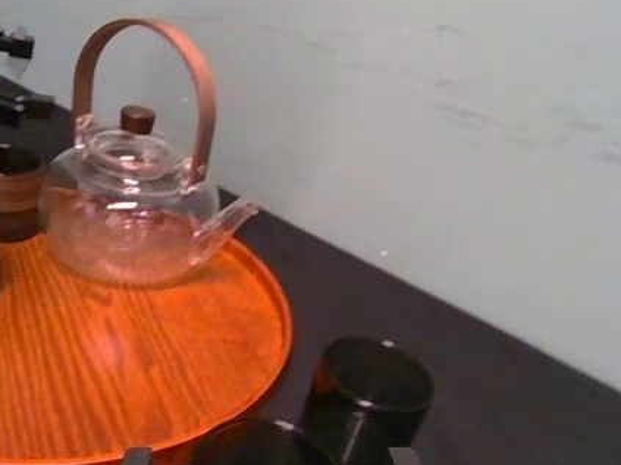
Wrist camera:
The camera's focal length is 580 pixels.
Straight-line distance, the teapot at pixel (x=131, y=210) to the round wooden tray at pixel (x=27, y=392): 152 millimetres.
The width of the teapot is 141 millimetres.
When the round wooden tray and the teapot are compared by camera distance, the farther is the teapot.
